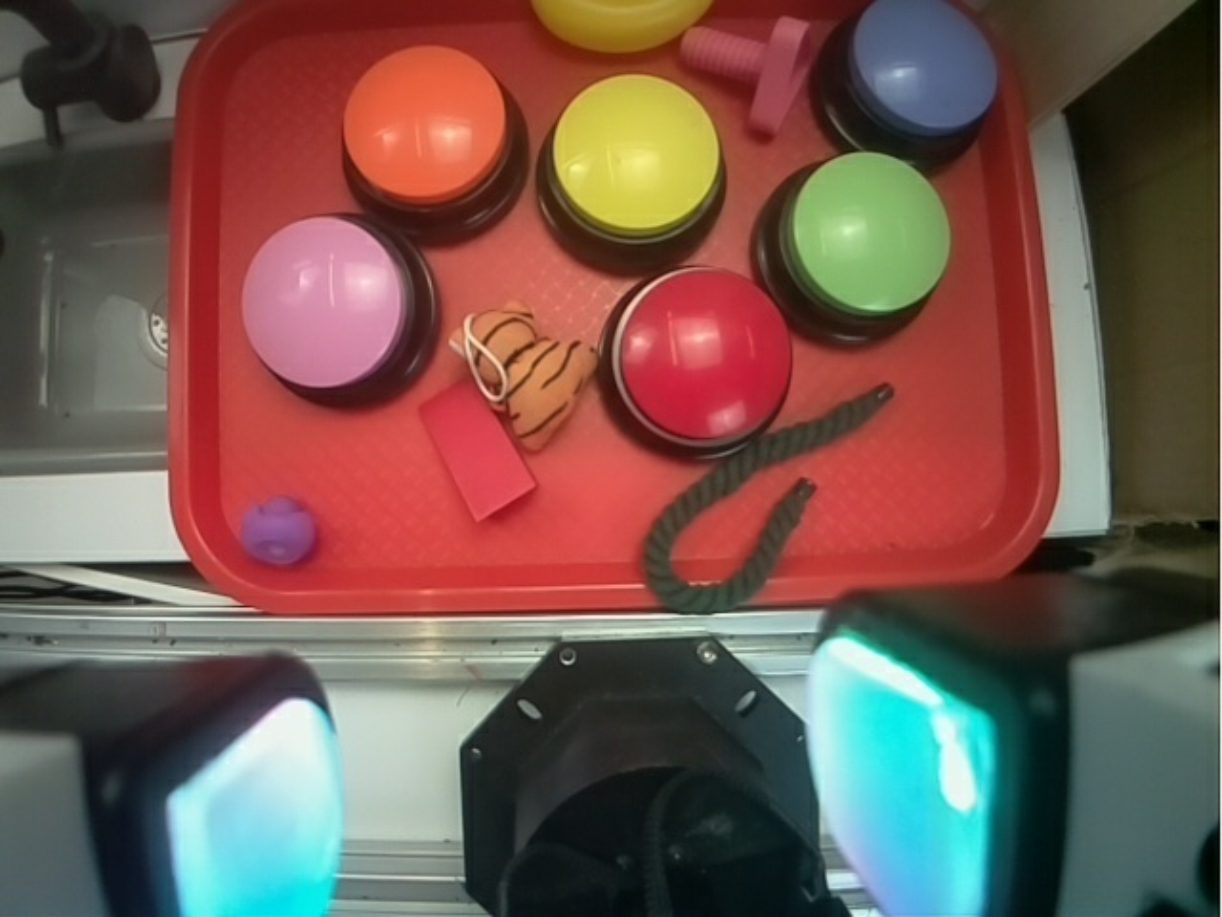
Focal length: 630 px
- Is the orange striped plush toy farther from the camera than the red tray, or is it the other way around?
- the red tray
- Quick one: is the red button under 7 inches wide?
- yes
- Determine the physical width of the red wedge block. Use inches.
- ~1.2 inches
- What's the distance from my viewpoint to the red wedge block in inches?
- ~10.7 inches
